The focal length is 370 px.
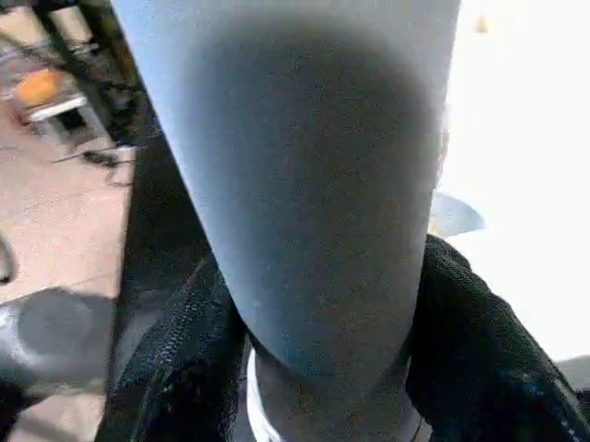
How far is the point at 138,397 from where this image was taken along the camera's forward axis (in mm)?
59

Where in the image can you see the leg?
[304, 184]
